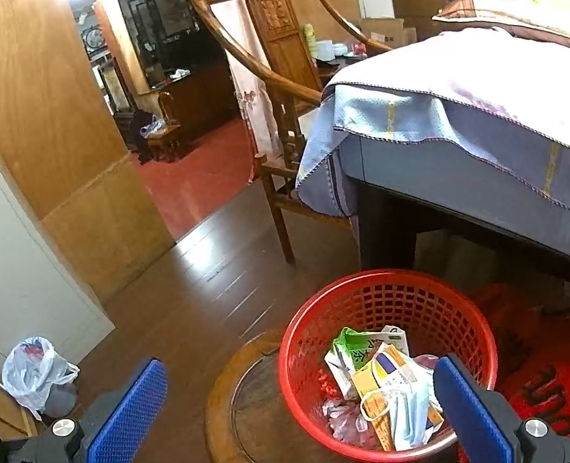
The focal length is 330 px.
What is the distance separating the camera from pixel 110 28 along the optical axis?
278.2 cm

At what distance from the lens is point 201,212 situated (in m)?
1.916

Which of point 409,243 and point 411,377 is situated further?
point 409,243

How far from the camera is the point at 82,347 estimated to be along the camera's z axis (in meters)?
1.063

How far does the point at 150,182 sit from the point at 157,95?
105.5 centimetres

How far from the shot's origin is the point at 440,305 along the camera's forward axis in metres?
0.329

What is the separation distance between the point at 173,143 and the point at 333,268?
8.189 feet

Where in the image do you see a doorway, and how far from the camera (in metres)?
[172, 100], 2.985 metres

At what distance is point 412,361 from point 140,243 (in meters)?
1.516

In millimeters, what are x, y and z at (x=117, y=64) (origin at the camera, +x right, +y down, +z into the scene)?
(-1902, -1948, 3065)

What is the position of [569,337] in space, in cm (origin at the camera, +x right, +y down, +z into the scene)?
(32.6, 11.1, 25.7)

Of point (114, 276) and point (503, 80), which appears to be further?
point (114, 276)

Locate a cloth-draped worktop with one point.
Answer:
[540, 122]

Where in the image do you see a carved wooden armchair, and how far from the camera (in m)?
(284, 57), 0.964 m

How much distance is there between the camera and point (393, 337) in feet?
1.181

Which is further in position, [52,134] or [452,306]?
[52,134]

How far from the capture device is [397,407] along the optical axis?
28.2 cm

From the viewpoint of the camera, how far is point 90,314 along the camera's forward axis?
3.553ft

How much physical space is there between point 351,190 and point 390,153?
0.096 metres

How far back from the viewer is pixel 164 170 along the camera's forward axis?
2830 millimetres
